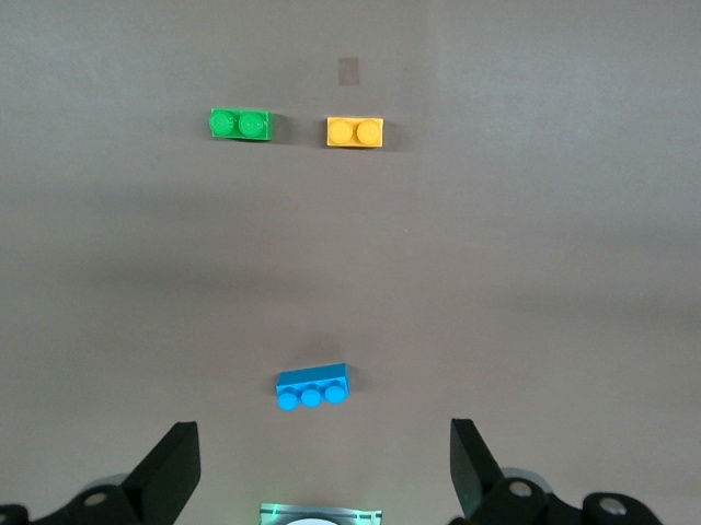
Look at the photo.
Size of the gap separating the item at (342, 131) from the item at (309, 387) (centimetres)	29.2
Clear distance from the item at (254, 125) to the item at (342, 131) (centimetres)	6.1
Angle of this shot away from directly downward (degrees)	16
